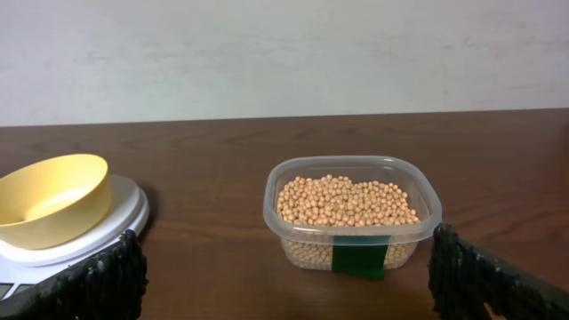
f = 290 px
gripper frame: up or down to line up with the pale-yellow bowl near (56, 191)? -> down
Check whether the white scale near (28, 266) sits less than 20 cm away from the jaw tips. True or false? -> false
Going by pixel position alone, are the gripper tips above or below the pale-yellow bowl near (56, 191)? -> below
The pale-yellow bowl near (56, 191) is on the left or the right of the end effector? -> left
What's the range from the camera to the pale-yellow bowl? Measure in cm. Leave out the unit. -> 33.5
